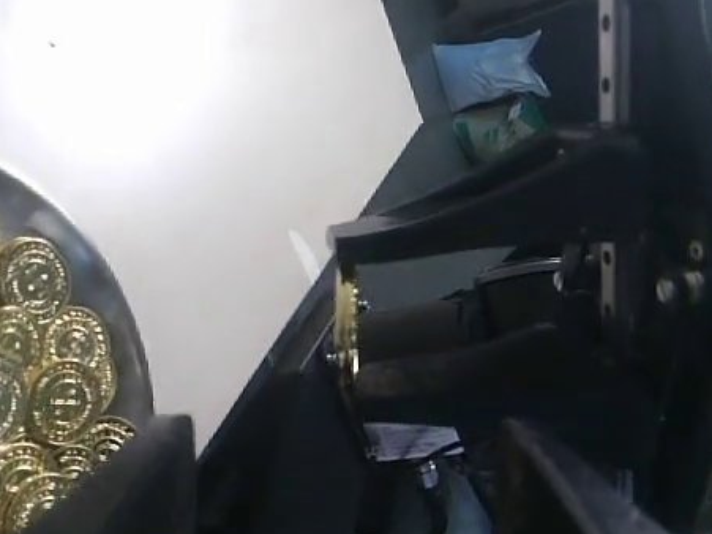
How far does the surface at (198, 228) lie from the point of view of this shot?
43.9 cm
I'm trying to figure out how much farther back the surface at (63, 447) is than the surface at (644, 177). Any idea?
10.9 cm
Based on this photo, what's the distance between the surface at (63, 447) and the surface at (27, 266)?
7.4 cm
